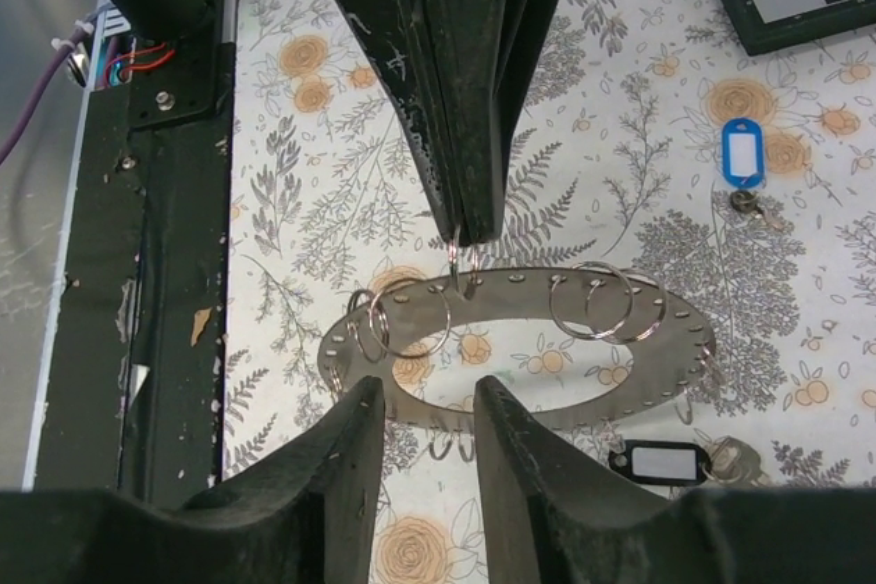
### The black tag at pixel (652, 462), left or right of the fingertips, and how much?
Right by 4.4 inches.

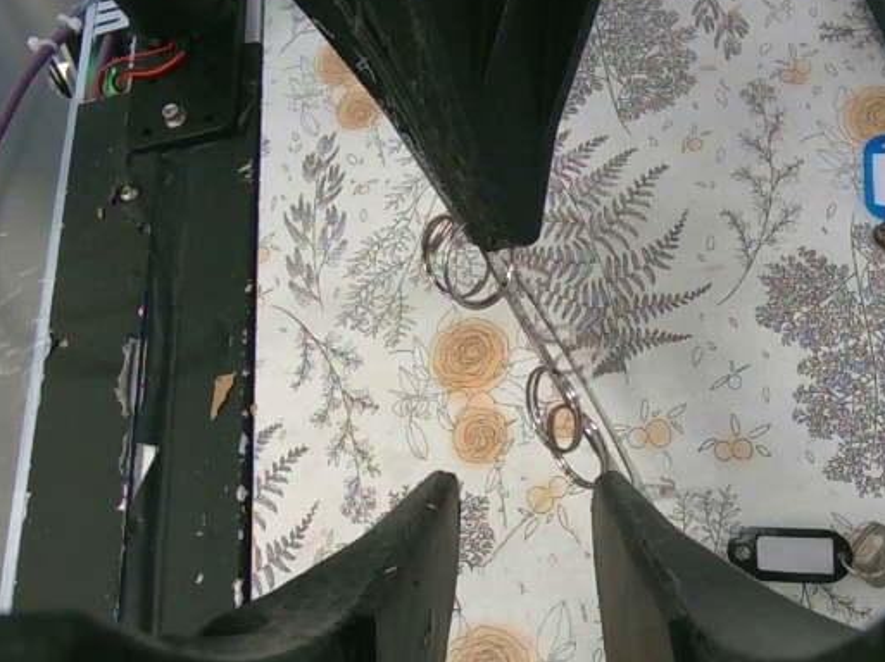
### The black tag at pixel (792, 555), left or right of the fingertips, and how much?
Right by 4.3 inches.

